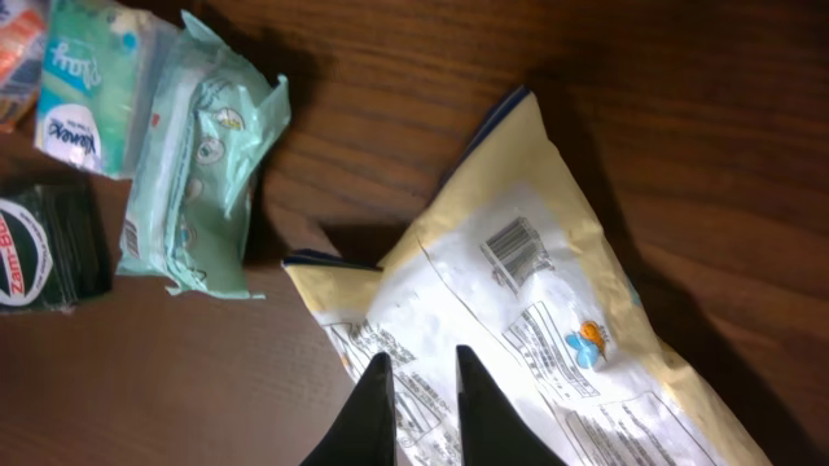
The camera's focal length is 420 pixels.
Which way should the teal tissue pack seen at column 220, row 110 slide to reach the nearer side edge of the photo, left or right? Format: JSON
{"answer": "left"}
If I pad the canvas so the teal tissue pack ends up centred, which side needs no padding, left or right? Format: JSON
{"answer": "right"}
